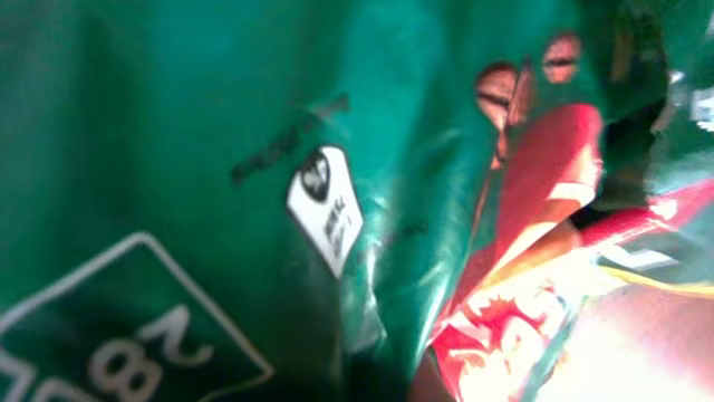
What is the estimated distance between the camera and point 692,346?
0.898ft

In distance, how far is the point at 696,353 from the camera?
27.8cm

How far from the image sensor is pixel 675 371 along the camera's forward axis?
0.28 meters

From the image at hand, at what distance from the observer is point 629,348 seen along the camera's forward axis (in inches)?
9.95

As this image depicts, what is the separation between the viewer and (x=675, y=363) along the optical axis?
27.5 cm
